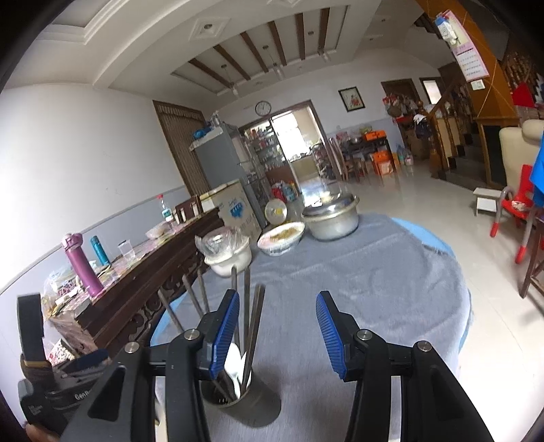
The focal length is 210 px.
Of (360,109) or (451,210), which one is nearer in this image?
(451,210)

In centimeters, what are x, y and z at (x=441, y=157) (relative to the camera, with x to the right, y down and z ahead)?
(246.6, -122.2, 219.4)

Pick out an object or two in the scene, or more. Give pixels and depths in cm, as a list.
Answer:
- holder [255, 406]: 19.7 cm
- cloth [374, 279]: 42.6 cm

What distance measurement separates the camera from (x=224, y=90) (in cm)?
341.4

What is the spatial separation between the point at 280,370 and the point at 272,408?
9.0cm

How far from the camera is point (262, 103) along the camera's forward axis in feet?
13.589

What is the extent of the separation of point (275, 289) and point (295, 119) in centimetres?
486.0

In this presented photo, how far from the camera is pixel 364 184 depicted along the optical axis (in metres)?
3.540

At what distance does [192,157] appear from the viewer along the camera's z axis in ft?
9.808

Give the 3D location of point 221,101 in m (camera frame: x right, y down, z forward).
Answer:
(-1.202, -3.063, 3.767)

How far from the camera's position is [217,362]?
7.1 centimetres

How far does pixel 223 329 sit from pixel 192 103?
4423 millimetres

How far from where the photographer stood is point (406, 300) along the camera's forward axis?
0.327 meters

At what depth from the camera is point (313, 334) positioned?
0.362 m

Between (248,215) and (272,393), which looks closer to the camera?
(272,393)

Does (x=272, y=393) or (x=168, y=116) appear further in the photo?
(x=168, y=116)

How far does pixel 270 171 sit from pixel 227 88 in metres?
2.189

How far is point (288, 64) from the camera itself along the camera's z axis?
3.052 m
